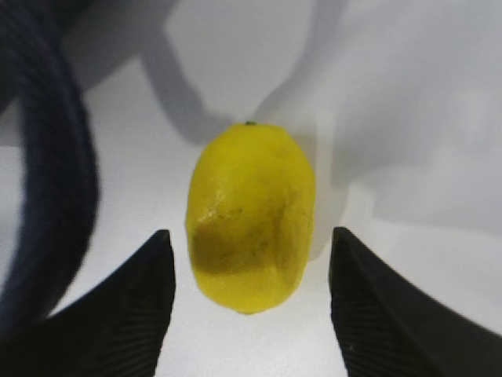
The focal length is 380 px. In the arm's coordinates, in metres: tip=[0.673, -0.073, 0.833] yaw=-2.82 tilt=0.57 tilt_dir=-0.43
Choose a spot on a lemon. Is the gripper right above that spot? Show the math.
Lemon: at (249, 211)
Where the gripper would land: (264, 246)
Error right in the picture ~ -0.004 m
Error up in the picture ~ 0.012 m
Picture right, in the arm's axes = (cos(yaw), sin(yaw)) = (cos(-2.82), sin(-2.82)) = (-0.949, -0.316)
Picture up, in the arm's axes = (-sin(yaw), cos(yaw)) = (0.316, -0.949)
Move = error right * picture right + error up * picture up = -0.004 * (-0.949, -0.316) + 0.012 * (0.316, -0.949) = (0.008, -0.010) m
Goal = tip + move = (0.673, -0.073) + (0.008, -0.010) = (0.681, -0.083) m
Distance to move = sqrt(0.008**2 + (-0.010)**2) = 0.013 m
Lined up (within 0.02 m)? 0.013 < 0.02, so yes
